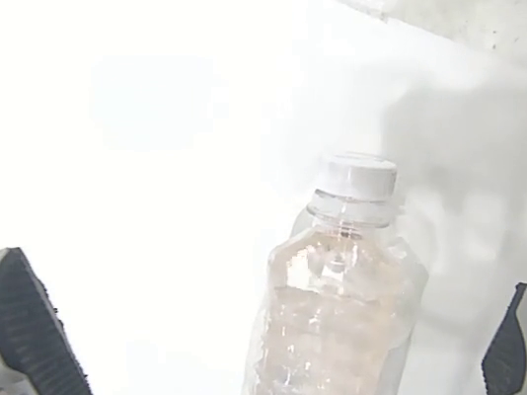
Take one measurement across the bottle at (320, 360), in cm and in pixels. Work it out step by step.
Physical span: about 6.4 cm
Edges: (250, 343), (400, 380)
Apparent span = sqrt((400 - 250)^2 + (380 - 343)^2) = 154 px
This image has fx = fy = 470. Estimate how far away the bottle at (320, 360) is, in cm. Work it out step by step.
Distance from the camera = focal length * physical span / apparent span = 470 * 6.4 / 154 = 19.5 cm
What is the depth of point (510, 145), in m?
0.19
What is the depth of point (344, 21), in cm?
18.5
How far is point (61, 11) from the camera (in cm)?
21.0
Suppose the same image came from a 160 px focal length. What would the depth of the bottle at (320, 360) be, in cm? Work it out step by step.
Distance from the camera = focal length * physical span / apparent span = 160 * 6.4 / 154 = 6.6 cm
